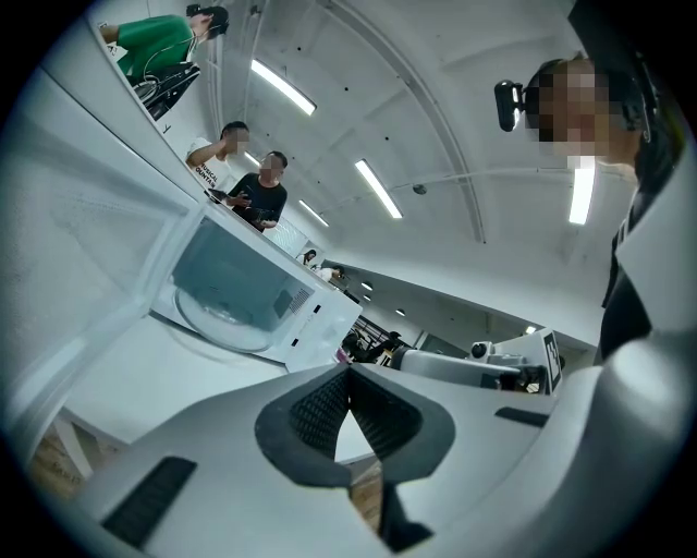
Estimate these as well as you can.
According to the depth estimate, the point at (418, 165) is 2.37 metres from the camera.
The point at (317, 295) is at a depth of 0.39 metres.
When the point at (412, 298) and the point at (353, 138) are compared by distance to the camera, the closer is the point at (353, 138).
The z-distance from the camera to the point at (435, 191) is 2.60 metres.
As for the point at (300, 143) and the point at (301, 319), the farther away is the point at (300, 143).
